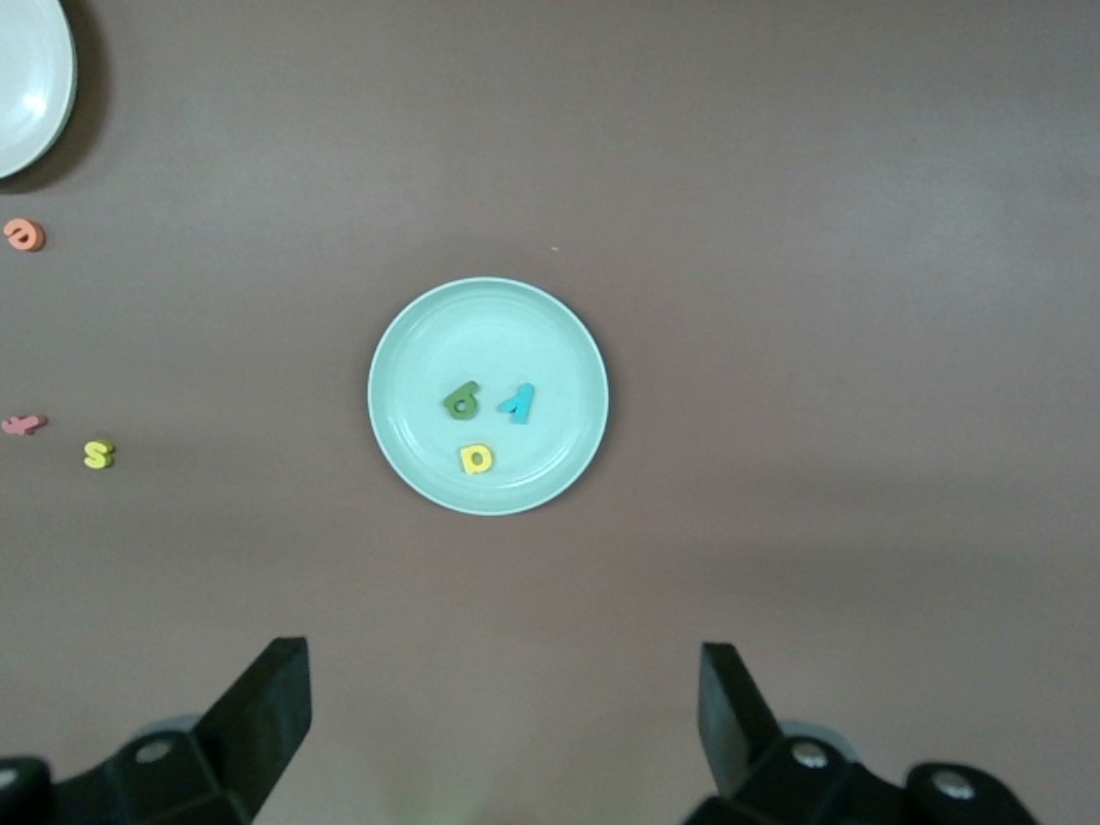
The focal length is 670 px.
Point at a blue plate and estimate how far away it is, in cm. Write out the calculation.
Pixel: (499, 334)
Edge pixels: (368, 396), (607, 396)
Size in pixels = 607 - 368 = 239 px
Physical size: about 19.8 cm
Distance = focal length * physical size / size in pixels = 670 * 19.8 / 239 = 55.5 cm
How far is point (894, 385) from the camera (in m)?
0.561
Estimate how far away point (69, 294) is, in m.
0.570
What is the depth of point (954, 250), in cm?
54.0
